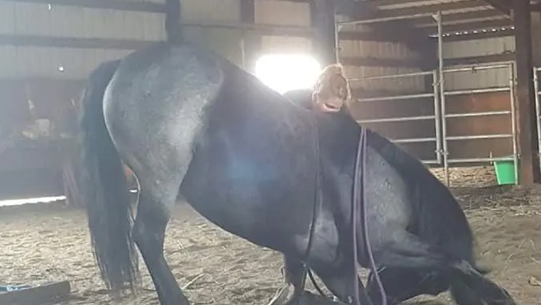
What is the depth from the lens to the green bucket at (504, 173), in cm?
1081.2
